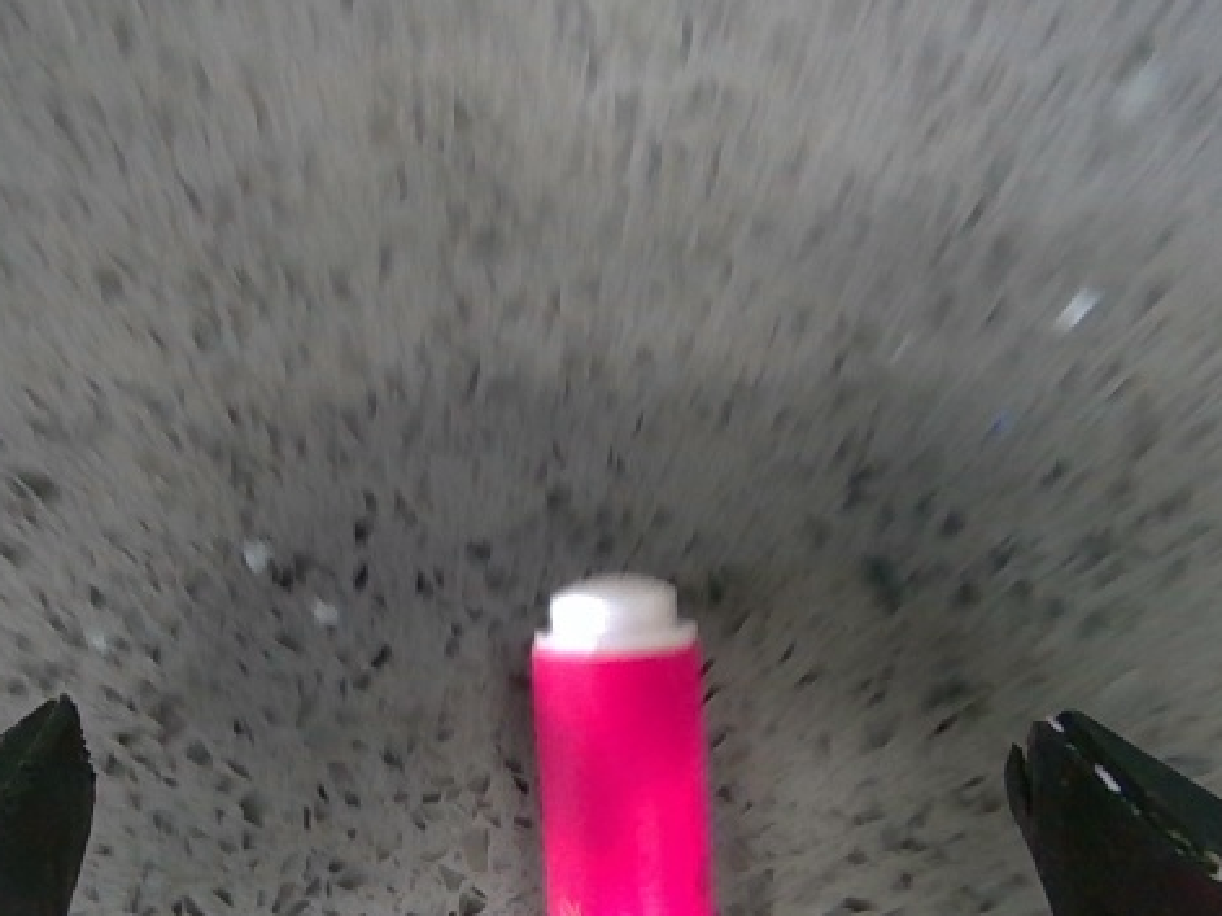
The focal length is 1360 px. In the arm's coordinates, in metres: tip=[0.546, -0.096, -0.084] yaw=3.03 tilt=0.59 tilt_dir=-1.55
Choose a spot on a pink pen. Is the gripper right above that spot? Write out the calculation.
Pink pen: pixel (626, 862)
Where the gripper would land: (543, 705)
Offset right in the image ~ 0.008 m
Offset up in the image ~ -0.016 m
Image right, in the arm's axes = (cos(yaw), sin(yaw)) = (cos(3.03), sin(3.03)) = (-0.994, 0.111)
Image up, in the arm's axes = (-sin(yaw), cos(yaw)) = (-0.111, -0.994)
Move = offset right * image right + offset up * image up = 0.008 * (-0.994, 0.111) + (-0.016) * (-0.111, -0.994) = (-0.006, 0.017) m
Goal = tip + move = (0.546, -0.096) + (-0.006, 0.017) = (0.540, -0.079) m
Length of the move = sqrt((-0.006)**2 + 0.017**2) = 0.018 m
Lined up (within 0.02 m)? 0.018 < 0.02, so yes
